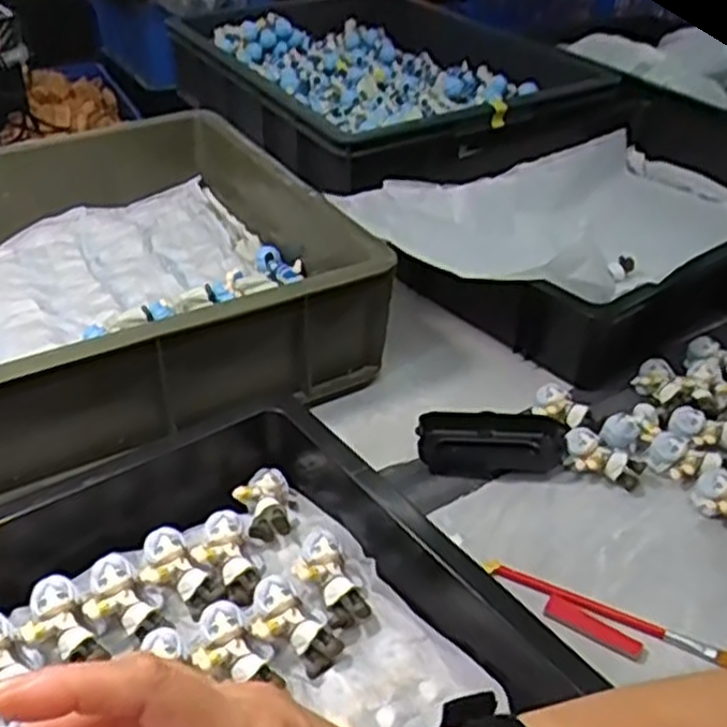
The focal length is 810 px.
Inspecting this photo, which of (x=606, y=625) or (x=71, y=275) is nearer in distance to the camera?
(x=606, y=625)

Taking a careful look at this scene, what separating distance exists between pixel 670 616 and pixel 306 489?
0.25 meters

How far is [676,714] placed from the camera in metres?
0.30

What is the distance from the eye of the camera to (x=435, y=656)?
1.487 feet

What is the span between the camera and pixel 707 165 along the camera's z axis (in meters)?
0.69

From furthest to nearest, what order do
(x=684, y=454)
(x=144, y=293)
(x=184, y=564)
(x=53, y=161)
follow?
(x=53, y=161) → (x=144, y=293) → (x=684, y=454) → (x=184, y=564)

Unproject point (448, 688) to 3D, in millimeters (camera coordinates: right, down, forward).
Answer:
(47, 180, 439)

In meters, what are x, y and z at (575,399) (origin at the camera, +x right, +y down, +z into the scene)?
(0.166, 0.029, 0.638)

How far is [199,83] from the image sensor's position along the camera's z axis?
1.10 metres

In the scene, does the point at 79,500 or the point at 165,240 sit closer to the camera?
the point at 79,500

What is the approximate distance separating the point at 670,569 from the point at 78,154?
2.265ft

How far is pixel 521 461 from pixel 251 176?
1.275ft

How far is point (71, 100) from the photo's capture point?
77.55 inches

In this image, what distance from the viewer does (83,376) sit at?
58.0cm

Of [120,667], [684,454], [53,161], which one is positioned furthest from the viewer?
[53,161]

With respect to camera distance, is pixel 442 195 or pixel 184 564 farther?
pixel 442 195

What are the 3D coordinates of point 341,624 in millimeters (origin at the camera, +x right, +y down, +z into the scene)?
(-13, 155, 472)

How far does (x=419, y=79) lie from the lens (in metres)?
1.09

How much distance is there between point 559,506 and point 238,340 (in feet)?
0.88

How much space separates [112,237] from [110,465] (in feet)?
1.28

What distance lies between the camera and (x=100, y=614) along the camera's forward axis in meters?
0.46

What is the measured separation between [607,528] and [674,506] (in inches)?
1.95

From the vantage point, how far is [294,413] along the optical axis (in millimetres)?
541
